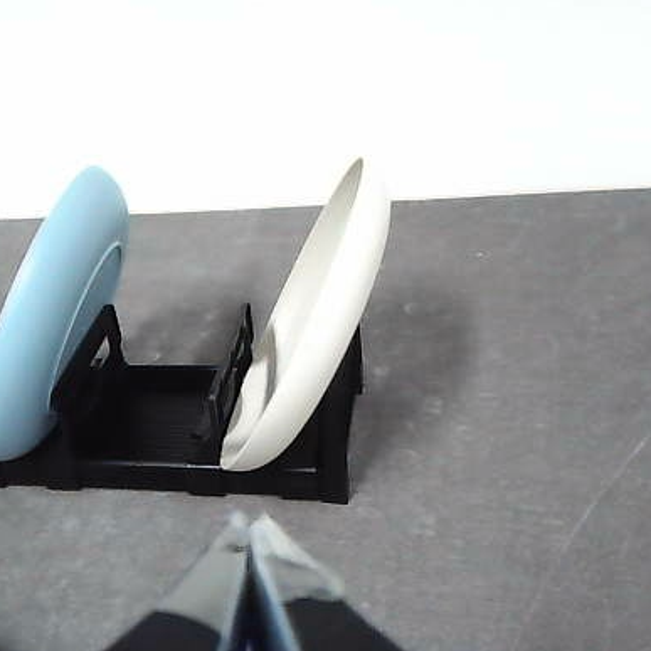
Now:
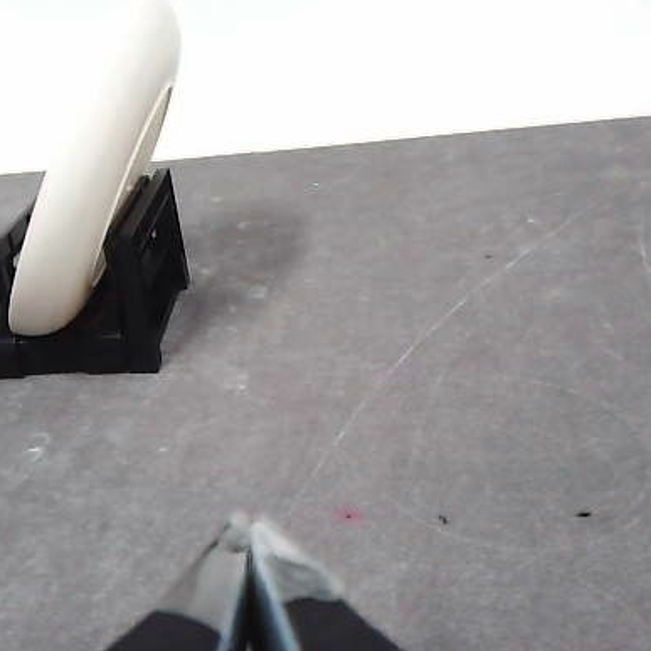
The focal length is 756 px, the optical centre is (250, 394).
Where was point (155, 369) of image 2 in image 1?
[345, 500]
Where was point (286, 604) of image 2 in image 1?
on the gripper
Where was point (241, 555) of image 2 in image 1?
on the gripper
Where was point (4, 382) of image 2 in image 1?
[207, 500]
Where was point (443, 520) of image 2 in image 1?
out of view
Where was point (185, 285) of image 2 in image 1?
[360, 389]
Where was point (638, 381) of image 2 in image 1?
out of view
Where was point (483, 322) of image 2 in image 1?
out of view
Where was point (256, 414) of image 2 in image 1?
[448, 571]
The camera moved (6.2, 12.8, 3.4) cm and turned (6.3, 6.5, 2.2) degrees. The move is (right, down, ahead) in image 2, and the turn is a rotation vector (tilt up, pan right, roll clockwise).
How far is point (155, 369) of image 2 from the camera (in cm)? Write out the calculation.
In image 1: (345, 500)
Lens distortion: small
With the camera's turn undone = (345, 500) rotated by (-6.3, -6.5, -2.2) degrees = (265, 583)
Shift in y = 583 - 369 = 214 px
Pixels from centre = 583 - 394 = 189 px
Depth = (focal length * move down - pixels from centre * move ahead) / shift = (756 * 12.8 - 189 * 3.4) / 214 = (9676.8 - 642.6) / 214 = 9034.2 / 214 = 42.2 cm
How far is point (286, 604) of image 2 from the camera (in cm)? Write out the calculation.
In image 1: it moves with the camera, so can't triangulate
Depth by eye ~ 9.8 cm
